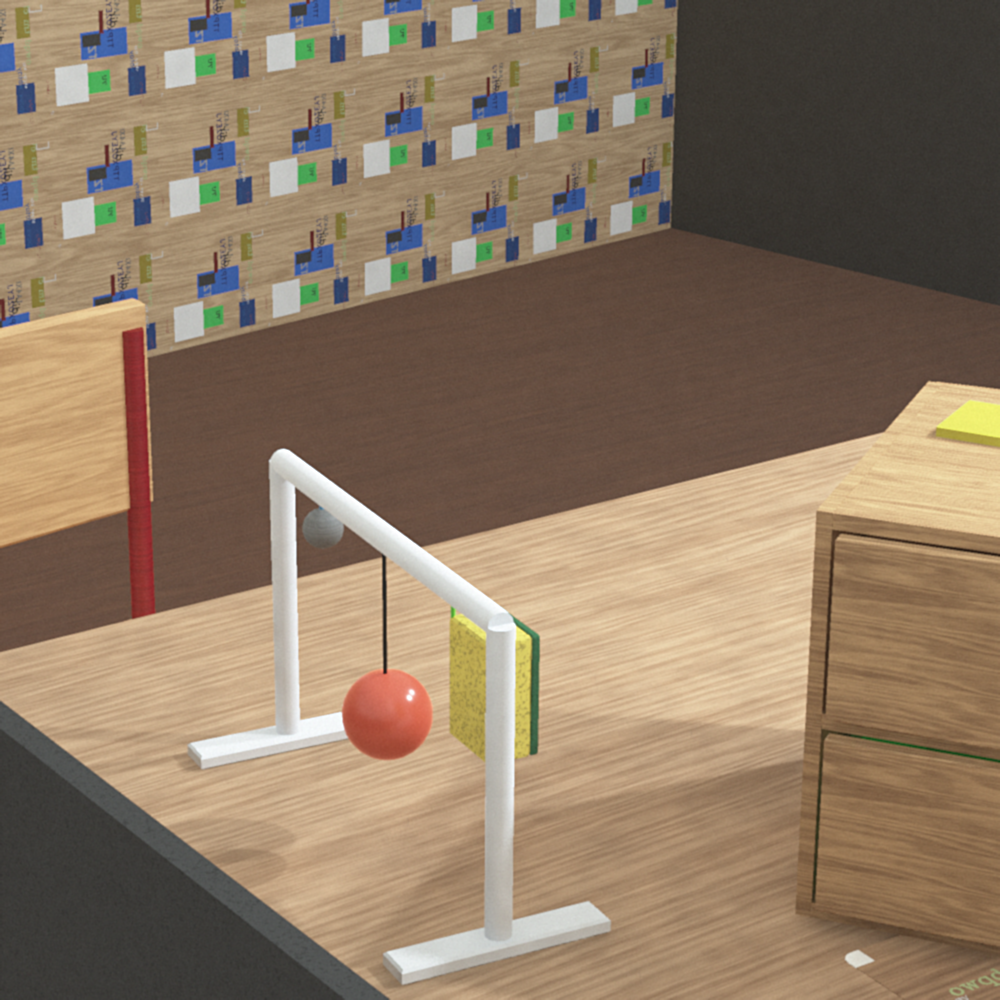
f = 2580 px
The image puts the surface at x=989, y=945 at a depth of 1.77 meters.
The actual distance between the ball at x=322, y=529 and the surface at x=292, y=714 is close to 0.20 meters.
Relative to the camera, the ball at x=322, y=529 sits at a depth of 1.92 meters.
